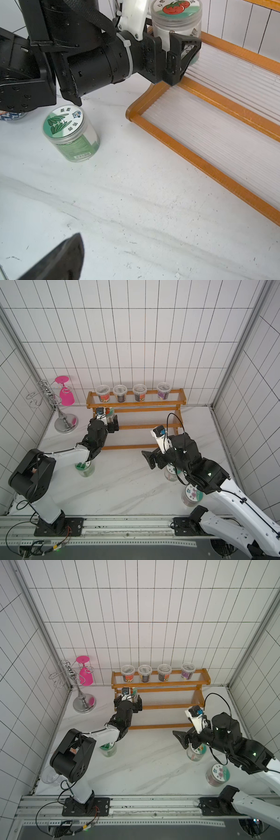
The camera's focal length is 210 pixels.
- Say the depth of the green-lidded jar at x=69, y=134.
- 429 mm
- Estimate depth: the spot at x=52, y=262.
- 86 mm
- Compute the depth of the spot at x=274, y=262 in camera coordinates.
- 312 mm
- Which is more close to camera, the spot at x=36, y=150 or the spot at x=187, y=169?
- The spot at x=187, y=169
